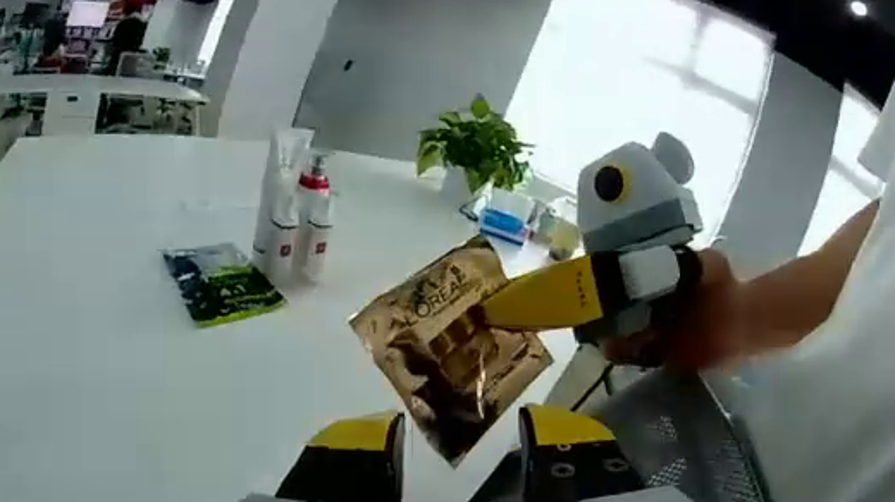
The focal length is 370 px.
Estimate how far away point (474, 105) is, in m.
1.18
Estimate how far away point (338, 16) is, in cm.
301.7
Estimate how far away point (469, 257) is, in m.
0.13
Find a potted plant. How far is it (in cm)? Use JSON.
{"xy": [479, 146], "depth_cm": 112.3}
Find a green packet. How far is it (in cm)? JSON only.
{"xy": [222, 291], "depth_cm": 33.6}
